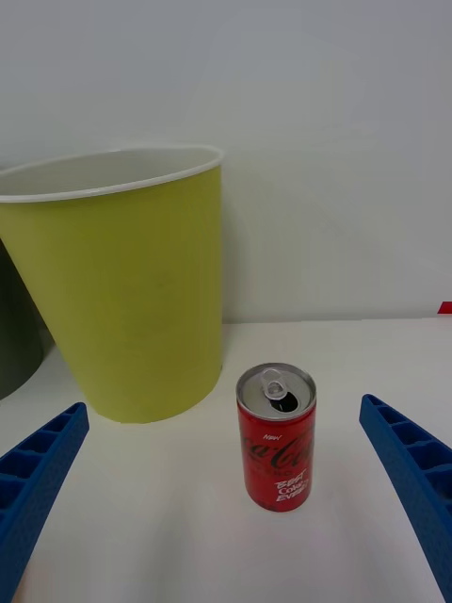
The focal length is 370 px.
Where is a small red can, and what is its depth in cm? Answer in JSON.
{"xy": [277, 415], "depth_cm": 22.4}
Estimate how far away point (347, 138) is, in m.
0.38
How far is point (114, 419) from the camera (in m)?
0.37
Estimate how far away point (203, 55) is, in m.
0.35
